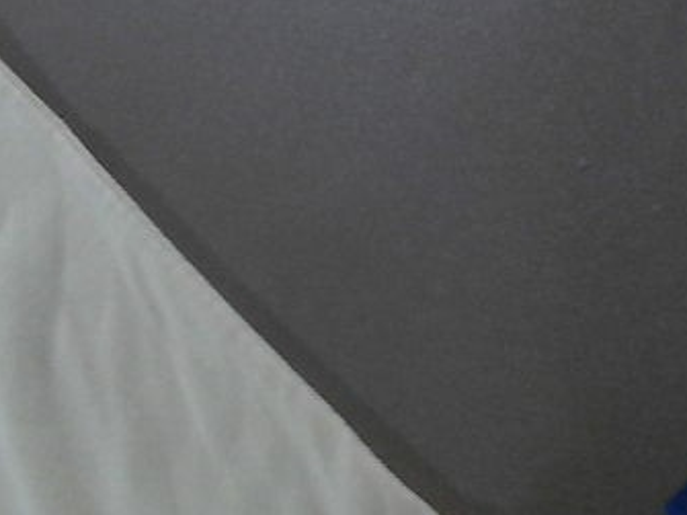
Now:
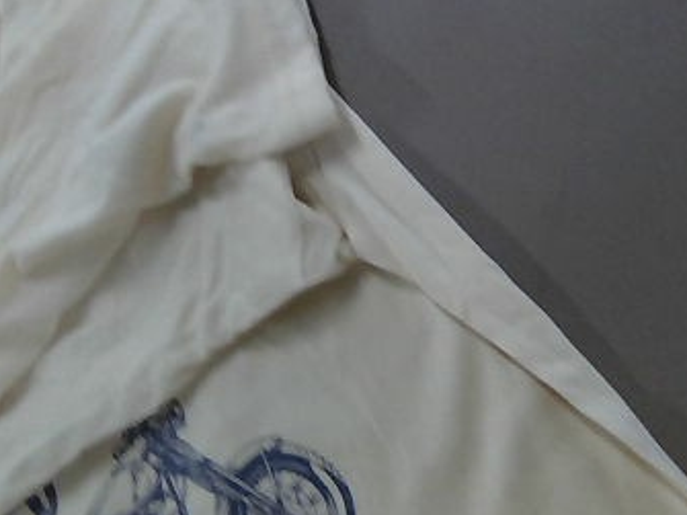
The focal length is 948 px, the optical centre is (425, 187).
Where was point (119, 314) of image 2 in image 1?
out of view
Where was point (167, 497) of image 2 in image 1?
out of view
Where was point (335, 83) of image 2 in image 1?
out of view
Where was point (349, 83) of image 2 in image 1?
out of view
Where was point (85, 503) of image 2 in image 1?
out of view
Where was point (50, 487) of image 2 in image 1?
out of view
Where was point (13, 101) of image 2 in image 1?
out of view
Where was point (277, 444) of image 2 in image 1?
out of view
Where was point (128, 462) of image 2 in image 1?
out of view
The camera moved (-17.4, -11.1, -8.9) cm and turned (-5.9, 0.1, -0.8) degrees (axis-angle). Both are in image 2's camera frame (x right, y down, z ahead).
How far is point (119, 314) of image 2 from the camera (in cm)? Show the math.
In image 1: out of view, so can't triangulate
Estimated depth ≈ 35.8 cm
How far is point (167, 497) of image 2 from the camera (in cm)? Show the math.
In image 1: out of view, so can't triangulate
Estimated depth ≈ 34.5 cm
